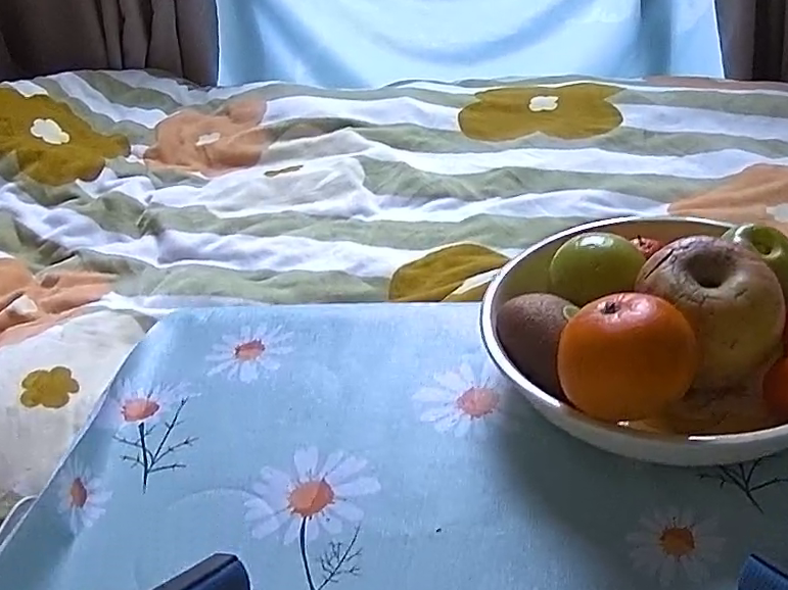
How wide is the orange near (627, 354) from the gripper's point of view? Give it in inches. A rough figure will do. 2
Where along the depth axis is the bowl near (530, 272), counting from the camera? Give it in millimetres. 412
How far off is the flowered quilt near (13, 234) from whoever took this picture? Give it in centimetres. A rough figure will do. 94
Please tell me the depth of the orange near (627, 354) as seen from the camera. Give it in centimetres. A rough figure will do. 29
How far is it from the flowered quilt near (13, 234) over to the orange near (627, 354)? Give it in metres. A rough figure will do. 1.02
